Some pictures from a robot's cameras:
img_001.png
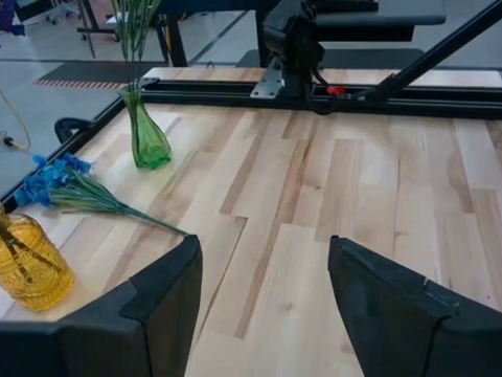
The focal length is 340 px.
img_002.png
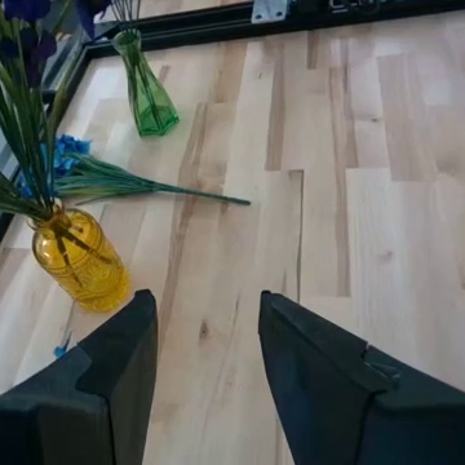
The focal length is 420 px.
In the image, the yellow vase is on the left.
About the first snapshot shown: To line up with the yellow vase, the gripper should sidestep left.
